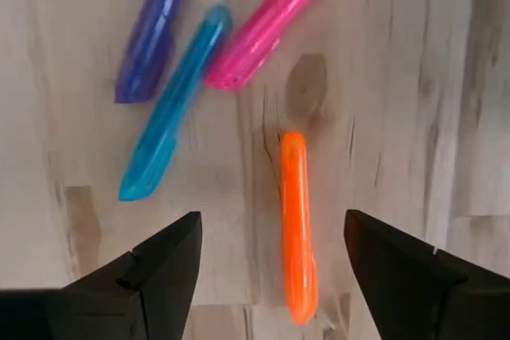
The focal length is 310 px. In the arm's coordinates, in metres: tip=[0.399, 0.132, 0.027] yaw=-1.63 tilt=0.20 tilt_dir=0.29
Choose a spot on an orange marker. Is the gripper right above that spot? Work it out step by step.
Orange marker: at (297, 255)
Spot straight below the gripper: (276, 199)
Offset right in the image ≈ 0.009 m
Offset up in the image ≈ -0.023 m
Image right, in the arm's axes = (cos(yaw), sin(yaw)) = (cos(-1.63), sin(-1.63)) = (-0.059, -0.998)
Image up, in the arm's axes = (-sin(yaw), cos(yaw)) = (0.998, -0.059)
Move = offset right * image right + offset up * image up = 0.009 * (-0.059, -0.998) + (-0.023) * (0.998, -0.059) = (-0.023, -0.008) m
Goal = tip + move = (0.399, 0.132) + (-0.023, -0.008) = (0.376, 0.124) m
Distance to move = sqrt((-0.023)^2 + (-0.008)^2) = 0.024 m
Lined up (within 0.02 m)? 0.024 >= 0.02, so no
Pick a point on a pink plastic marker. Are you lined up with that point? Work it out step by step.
Pink plastic marker: at (244, 56)
Spot straight below the gripper: (276, 199)
Offset right in the image ≈ -0.015 m
Offset up in the image ≈ 0.060 m
Image right, in the arm's axes = (cos(yaw), sin(yaw)) = (cos(-1.63), sin(-1.63)) = (-0.059, -0.998)
Image up, in the arm's axes = (-sin(yaw), cos(yaw)) = (0.998, -0.059)
Move = offset right * image right + offset up * image up = -0.015 * (-0.059, -0.998) + 0.060 * (0.998, -0.059) = (0.061, 0.011) m
Goal = tip + move = (0.399, 0.132) + (0.061, 0.011) = (0.460, 0.143) m
Distance to move = sqrt(0.061^2 + 0.011^2) = 0.062 m
Lined up (within 0.02 m)? 0.062 >= 0.02, so no
